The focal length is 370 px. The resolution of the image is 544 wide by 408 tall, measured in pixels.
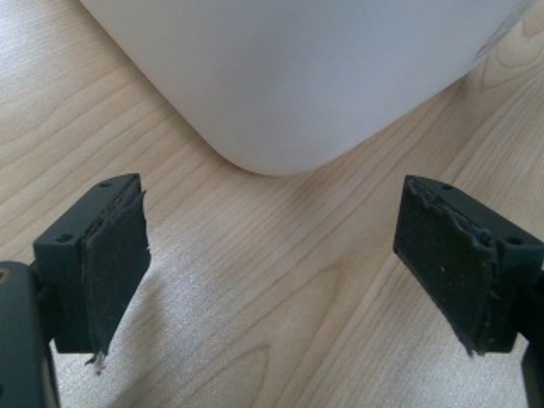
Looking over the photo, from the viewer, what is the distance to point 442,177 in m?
0.170

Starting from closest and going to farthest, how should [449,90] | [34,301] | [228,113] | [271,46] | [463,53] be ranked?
[34,301] < [271,46] < [228,113] < [463,53] < [449,90]

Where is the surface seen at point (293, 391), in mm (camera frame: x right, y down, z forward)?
(6, 58, 115)

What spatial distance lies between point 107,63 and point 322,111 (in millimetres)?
111

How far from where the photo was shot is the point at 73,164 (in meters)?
0.138

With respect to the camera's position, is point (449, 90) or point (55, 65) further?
point (449, 90)

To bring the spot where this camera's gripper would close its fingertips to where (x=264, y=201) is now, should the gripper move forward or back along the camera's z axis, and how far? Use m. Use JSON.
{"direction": "forward", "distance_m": 0.039}

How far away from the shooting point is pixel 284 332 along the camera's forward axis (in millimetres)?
123

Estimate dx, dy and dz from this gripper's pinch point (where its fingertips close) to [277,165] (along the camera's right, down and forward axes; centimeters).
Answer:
(0.4, -1.0, 2.9)

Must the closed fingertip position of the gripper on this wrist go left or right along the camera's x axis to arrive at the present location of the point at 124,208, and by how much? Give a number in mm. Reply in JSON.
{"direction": "left", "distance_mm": 34}

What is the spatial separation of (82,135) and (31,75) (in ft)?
0.136

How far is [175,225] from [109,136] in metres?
0.049

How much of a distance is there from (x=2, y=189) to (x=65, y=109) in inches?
1.67

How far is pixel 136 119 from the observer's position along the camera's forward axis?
154 millimetres

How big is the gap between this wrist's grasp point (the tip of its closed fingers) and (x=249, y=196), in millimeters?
39

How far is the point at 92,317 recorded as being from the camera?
0.236 feet

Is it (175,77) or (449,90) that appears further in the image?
(449,90)

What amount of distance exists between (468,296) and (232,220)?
8.3cm

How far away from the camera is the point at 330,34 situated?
9.0 cm

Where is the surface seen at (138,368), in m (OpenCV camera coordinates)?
(-0.041, 0.050, 0.109)

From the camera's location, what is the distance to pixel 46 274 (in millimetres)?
68

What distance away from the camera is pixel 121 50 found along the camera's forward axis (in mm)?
172

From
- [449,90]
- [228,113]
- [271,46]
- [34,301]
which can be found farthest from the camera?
[449,90]

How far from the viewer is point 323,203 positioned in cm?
15.1

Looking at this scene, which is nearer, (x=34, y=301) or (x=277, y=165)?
(x=34, y=301)

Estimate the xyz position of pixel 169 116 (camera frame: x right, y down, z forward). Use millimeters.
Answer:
(-45, -38, 158)

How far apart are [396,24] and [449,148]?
0.102 meters
